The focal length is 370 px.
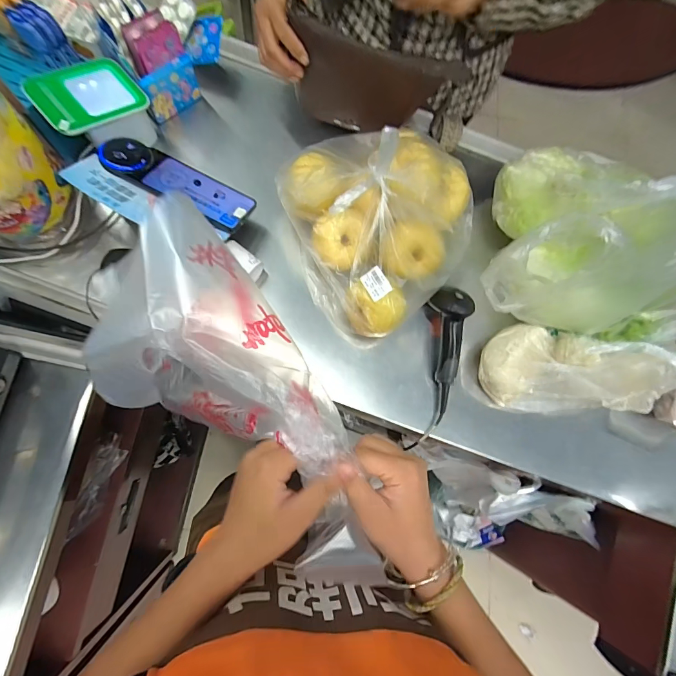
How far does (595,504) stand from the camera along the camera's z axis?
637 mm

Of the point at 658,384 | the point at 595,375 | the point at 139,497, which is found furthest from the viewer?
the point at 139,497

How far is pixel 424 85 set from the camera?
1.814ft

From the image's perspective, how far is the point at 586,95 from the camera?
187.8cm

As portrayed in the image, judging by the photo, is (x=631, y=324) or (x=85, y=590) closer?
(x=631, y=324)

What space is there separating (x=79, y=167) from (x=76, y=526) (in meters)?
0.593

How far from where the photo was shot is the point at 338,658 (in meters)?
0.225

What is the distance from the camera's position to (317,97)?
0.613 m

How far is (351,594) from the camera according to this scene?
11.36 inches

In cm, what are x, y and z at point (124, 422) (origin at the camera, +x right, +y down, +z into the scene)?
(-41.7, 16.5, 68.9)

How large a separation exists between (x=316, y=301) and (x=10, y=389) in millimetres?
460

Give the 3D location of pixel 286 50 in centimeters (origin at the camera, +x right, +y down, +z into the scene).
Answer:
(-7.3, -39.1, 53.7)

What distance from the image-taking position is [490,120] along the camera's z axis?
1.836 meters

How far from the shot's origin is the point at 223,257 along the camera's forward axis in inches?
12.92

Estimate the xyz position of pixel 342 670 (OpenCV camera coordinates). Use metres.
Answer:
(0.002, 0.208, 0.218)

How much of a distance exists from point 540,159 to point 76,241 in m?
0.714

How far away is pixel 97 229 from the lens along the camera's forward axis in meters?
0.589

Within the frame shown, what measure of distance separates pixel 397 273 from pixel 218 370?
1.009ft

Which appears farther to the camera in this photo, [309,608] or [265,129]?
[265,129]

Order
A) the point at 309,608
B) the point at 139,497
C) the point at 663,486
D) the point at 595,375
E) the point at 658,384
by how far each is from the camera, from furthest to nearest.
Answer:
the point at 139,497 > the point at 663,486 > the point at 595,375 > the point at 658,384 > the point at 309,608

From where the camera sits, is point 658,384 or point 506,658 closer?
point 506,658

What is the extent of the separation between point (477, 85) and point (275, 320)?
0.707 m

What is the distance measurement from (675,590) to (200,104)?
1.086m
